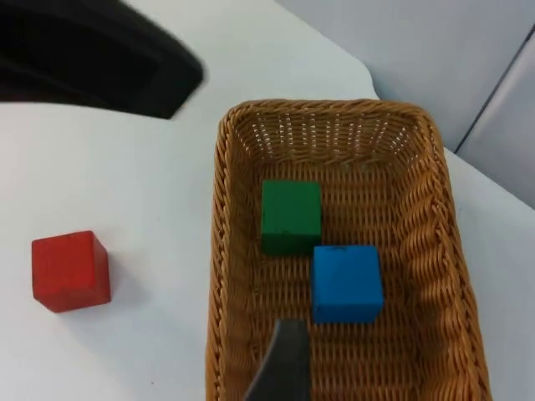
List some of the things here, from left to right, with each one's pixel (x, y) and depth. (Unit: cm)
- red cube: [70, 271]; 40.5 cm
- green cube: [291, 210]; 41.8 cm
- blue cube: [347, 283]; 38.9 cm
- brown wicker basket: [380, 168]; 49.5 cm

